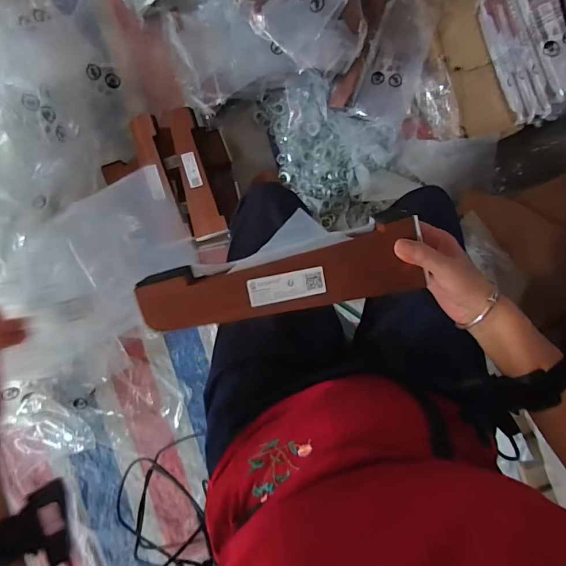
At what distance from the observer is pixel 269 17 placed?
0.802 m

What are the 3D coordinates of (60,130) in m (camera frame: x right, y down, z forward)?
(-0.470, -0.327, 0.840)

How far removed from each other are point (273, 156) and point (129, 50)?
427 mm

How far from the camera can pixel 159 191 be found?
2.904ft

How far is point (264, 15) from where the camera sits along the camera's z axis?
804 millimetres

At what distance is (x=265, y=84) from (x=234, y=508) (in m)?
0.862

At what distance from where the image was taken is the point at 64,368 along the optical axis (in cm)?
94.4

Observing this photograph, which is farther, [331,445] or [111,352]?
[111,352]

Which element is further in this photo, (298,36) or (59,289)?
(59,289)

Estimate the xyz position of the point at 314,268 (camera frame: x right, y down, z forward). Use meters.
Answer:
(0.035, -0.017, 0.407)

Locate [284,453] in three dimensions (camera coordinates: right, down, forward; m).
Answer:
(0.003, 0.170, 0.391)

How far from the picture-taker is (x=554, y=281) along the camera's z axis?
894mm

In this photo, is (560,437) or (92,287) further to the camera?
(92,287)

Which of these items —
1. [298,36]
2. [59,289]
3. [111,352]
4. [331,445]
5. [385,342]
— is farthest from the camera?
[111,352]

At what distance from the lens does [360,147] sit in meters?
0.982

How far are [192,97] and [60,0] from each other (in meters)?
0.342

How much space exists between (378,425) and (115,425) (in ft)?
2.795

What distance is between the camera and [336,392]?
42.3 cm

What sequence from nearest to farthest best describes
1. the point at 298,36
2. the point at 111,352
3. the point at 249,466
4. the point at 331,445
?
the point at 331,445 → the point at 249,466 → the point at 298,36 → the point at 111,352

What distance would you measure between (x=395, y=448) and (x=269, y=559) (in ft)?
0.550

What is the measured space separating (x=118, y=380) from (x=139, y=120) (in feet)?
2.064

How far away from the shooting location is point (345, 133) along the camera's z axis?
0.976m

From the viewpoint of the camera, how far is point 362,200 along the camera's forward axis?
99.1cm
